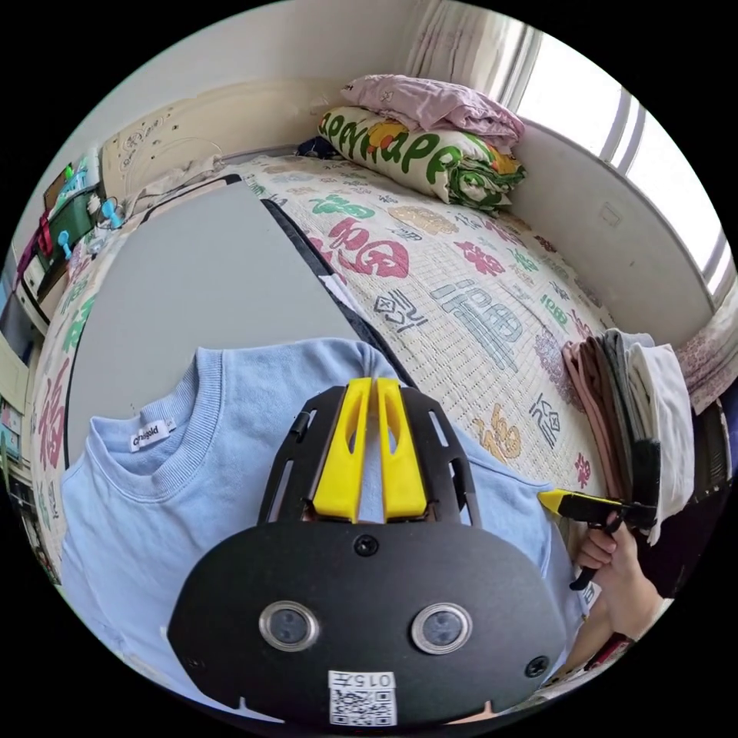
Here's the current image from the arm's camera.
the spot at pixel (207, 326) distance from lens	276 mm
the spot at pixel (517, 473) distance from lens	256 mm
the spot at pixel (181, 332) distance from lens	265 mm
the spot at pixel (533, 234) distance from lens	873 mm
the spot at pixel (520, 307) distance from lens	461 mm
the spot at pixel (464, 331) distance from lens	369 mm
